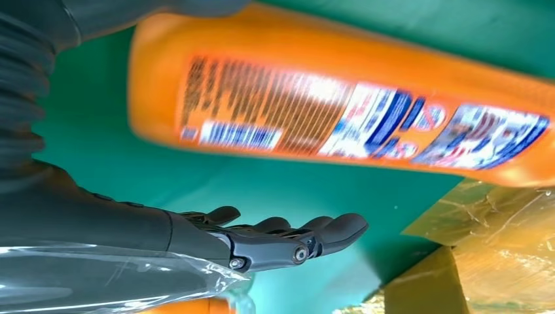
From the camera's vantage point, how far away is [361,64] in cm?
17.3

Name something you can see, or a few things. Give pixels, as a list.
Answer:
- bottle [340, 111]
